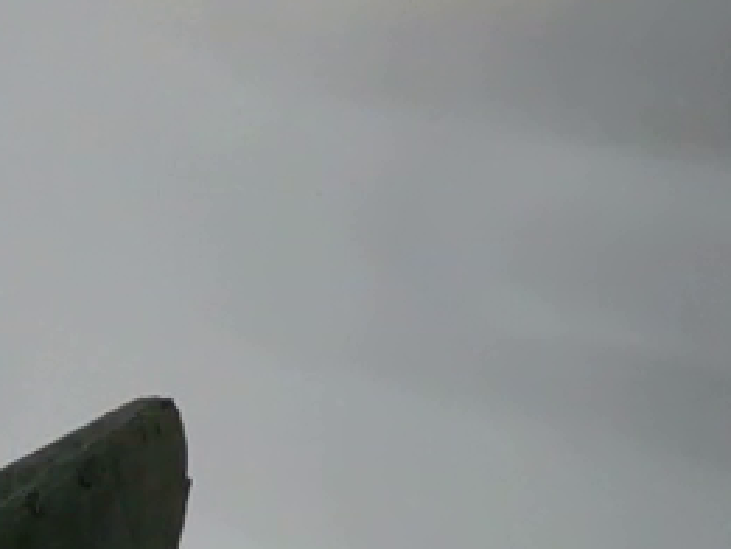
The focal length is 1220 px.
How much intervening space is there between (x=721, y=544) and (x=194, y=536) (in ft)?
0.397

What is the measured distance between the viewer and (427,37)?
0.183m

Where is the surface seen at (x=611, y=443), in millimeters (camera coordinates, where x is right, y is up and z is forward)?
(43, -29, 209)

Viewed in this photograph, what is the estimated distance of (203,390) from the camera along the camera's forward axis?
0.251 metres

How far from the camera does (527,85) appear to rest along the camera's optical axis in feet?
0.588

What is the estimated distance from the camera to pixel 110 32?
21.2cm

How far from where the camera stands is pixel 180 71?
20.9 centimetres

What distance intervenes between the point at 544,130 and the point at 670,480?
68 mm

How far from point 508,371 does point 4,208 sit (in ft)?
0.348

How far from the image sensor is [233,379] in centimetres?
24.5

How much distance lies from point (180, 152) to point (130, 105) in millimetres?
12

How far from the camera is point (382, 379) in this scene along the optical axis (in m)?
0.226

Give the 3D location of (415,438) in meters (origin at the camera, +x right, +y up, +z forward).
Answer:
(0.010, -0.030, 0.230)

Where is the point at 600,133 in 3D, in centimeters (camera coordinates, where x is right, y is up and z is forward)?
(3.5, 2.1, 17.8)

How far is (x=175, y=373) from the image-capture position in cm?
25.3

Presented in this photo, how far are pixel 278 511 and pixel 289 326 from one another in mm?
50

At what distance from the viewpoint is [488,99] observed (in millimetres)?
184
